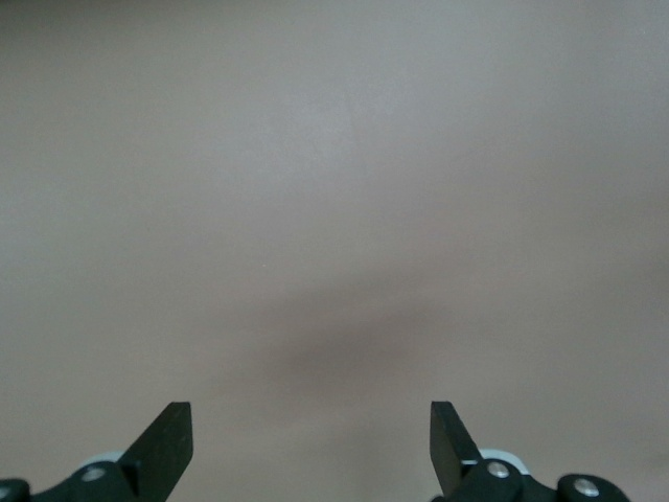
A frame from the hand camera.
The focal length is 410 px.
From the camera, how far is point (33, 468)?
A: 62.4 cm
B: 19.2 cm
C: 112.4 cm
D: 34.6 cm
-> A
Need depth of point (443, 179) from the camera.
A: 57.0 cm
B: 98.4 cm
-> A
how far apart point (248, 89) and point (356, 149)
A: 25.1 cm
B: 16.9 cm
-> B
